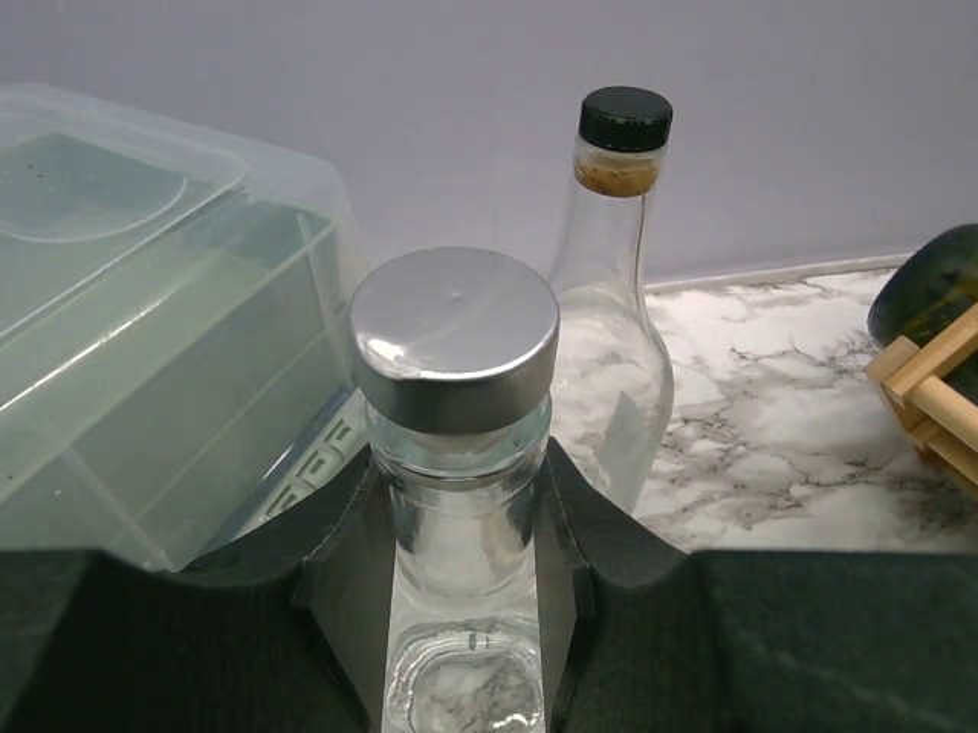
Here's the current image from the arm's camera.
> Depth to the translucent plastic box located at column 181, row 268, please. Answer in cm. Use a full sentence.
The translucent plastic box located at column 181, row 268 has a depth from the camera of 19.8cm.
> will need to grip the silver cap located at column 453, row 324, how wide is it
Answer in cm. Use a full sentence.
The estimated width of the silver cap located at column 453, row 324 is 3.0cm.
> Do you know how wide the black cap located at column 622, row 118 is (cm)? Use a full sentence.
The width across the black cap located at column 622, row 118 works out to 2.8cm.
